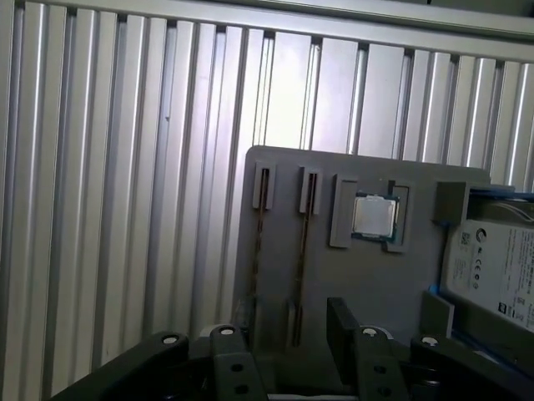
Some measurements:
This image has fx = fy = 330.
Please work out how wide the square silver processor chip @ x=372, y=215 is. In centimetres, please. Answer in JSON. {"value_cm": 3.2}
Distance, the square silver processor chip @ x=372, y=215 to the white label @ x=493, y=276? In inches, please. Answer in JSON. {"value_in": 3.5}
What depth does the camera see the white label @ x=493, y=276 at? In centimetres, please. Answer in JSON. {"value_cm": 21.6}
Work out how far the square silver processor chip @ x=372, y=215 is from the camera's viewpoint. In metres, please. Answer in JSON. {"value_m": 0.263}
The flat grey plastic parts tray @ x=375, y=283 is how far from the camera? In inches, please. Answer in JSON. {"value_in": 10.8}
